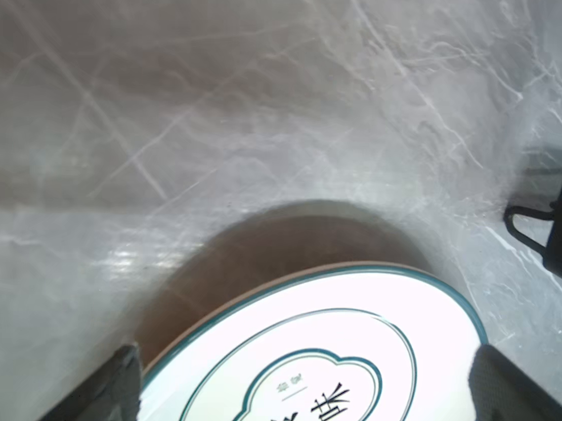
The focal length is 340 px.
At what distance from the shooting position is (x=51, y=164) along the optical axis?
0.121m

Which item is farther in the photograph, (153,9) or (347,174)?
(347,174)

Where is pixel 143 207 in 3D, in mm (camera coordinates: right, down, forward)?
(-51, -2, 134)

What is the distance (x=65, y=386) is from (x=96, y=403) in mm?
95

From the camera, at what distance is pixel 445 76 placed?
139 millimetres

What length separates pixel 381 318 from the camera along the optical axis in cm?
17.0

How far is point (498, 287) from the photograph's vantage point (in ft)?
0.657

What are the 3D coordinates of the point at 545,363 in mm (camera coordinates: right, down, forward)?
(194, 104, 244)

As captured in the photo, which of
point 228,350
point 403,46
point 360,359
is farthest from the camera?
point 360,359

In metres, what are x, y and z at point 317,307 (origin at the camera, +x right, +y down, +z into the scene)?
(0.017, 0.040, 0.157)

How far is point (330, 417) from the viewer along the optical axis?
0.196 metres

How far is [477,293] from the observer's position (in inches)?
7.77

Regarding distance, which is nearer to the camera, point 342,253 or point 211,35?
point 211,35

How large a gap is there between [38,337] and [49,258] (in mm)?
33

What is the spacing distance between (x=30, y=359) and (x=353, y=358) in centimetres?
14.0

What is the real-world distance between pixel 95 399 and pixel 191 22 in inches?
4.04

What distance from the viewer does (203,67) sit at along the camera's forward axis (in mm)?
119

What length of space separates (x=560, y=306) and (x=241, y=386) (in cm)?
21.6

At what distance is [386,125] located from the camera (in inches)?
5.60

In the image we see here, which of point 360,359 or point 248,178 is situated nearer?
point 248,178

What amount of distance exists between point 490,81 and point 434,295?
0.097 meters

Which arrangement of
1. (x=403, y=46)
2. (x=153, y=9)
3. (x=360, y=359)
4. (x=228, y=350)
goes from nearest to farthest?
(x=153, y=9) → (x=403, y=46) → (x=228, y=350) → (x=360, y=359)

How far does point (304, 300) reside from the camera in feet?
0.492
